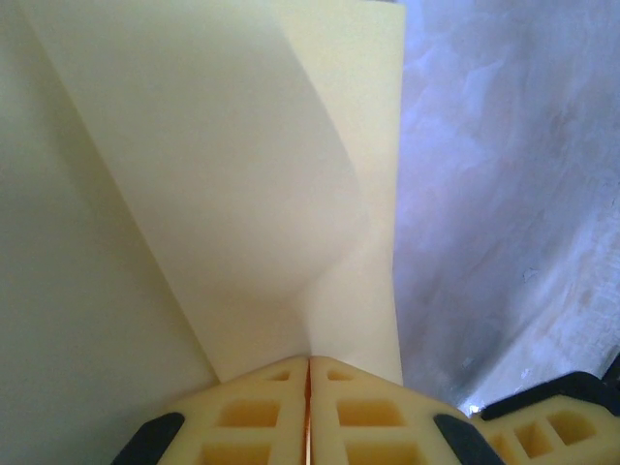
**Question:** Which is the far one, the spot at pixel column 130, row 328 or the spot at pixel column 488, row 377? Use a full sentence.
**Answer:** Between the spot at pixel column 130, row 328 and the spot at pixel column 488, row 377, the greater distance from the camera belongs to the spot at pixel column 488, row 377.

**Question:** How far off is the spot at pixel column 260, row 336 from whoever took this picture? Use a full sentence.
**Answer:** From the lens, the spot at pixel column 260, row 336 is about 8 centimeters away.

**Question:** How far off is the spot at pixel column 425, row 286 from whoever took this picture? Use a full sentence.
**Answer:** Measured from the camera, the spot at pixel column 425, row 286 is 12 centimeters away.

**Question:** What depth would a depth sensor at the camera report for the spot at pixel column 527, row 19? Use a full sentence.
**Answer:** Relative to the camera, the spot at pixel column 527, row 19 sits at a depth of 12 centimeters.

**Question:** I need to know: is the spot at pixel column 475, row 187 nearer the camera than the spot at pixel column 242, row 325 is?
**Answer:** No.

